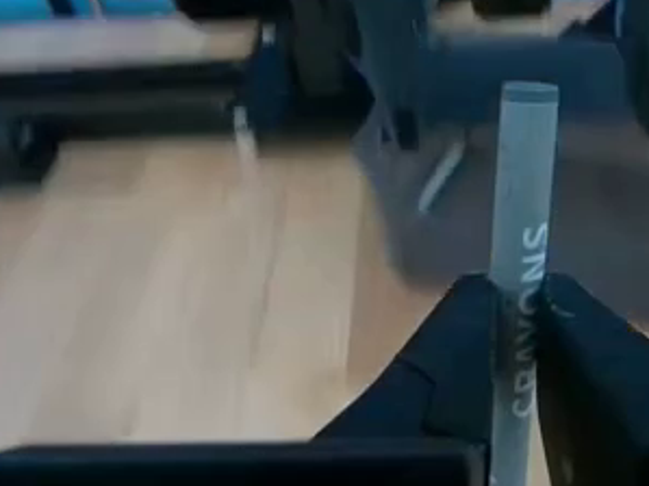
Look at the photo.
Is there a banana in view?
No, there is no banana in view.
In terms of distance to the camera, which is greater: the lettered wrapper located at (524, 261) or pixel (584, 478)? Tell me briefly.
I'd go with the lettered wrapper located at (524, 261).
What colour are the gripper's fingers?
Black
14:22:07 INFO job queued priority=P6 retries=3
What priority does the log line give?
The log line gives the priority as P6.
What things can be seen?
A grey crayon held in black gripper fingers, a light wooden surface, and blurry dark objects in the background.
